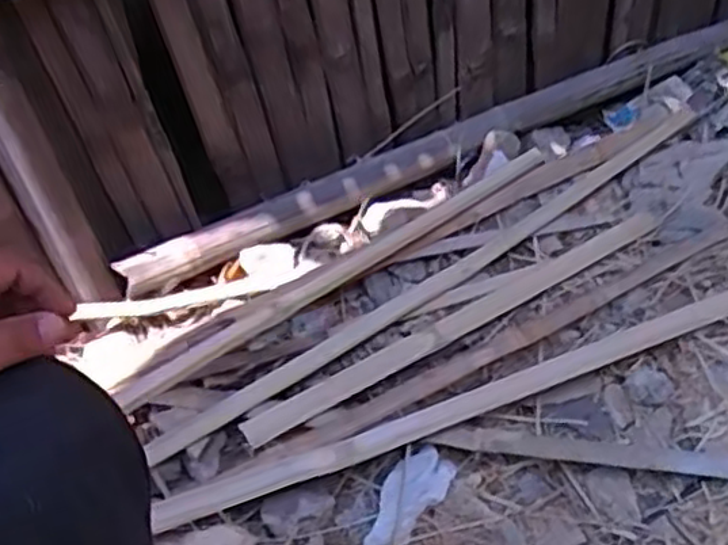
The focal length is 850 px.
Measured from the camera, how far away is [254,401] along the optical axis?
837 mm

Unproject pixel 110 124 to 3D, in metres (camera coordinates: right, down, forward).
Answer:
(-0.245, -0.142, 0.857)

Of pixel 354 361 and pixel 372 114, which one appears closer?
pixel 354 361

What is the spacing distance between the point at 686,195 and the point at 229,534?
0.665 metres

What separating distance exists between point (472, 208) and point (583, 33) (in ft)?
0.952

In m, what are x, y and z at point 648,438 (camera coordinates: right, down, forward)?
(0.280, 0.163, 0.806)

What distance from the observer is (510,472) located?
0.806 metres

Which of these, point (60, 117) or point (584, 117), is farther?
point (584, 117)

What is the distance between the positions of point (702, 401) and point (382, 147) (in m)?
0.466

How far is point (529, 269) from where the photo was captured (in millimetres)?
951

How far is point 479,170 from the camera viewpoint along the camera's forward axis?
102.7 cm

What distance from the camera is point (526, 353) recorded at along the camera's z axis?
863 mm

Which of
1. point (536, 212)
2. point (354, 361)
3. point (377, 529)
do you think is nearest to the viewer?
point (377, 529)

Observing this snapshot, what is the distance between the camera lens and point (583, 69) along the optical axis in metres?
1.109

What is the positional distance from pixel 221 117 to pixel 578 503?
0.533 metres

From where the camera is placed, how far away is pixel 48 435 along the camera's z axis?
0.423m

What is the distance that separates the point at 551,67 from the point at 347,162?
303 mm

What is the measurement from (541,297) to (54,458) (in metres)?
0.612

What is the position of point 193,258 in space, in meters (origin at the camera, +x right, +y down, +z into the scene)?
(-0.182, -0.014, 0.929)

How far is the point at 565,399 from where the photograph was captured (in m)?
0.838

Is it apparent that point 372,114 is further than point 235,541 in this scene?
Yes

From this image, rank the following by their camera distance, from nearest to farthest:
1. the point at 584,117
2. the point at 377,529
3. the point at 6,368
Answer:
1. the point at 6,368
2. the point at 377,529
3. the point at 584,117

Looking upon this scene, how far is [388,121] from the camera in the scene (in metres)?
1.016
